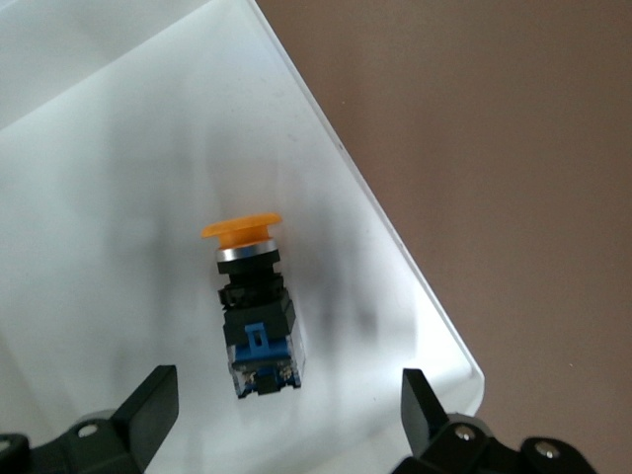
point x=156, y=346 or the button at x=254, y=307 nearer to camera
button at x=254, y=307
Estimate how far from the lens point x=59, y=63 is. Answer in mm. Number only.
203
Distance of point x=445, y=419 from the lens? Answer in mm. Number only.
115
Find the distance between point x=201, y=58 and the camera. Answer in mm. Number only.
213
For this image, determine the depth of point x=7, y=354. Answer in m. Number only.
0.213
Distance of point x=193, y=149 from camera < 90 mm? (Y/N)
N
